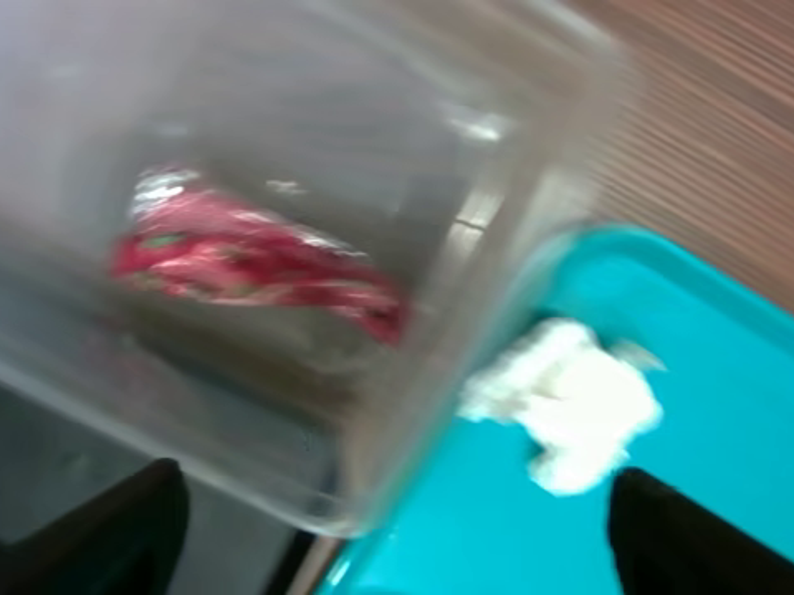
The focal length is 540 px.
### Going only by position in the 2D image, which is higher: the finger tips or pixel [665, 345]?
pixel [665, 345]

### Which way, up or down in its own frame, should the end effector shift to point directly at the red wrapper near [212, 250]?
down

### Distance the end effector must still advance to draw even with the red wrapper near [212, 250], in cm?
17.3

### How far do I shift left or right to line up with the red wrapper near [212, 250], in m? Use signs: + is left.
0.091

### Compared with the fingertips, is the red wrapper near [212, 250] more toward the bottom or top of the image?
top

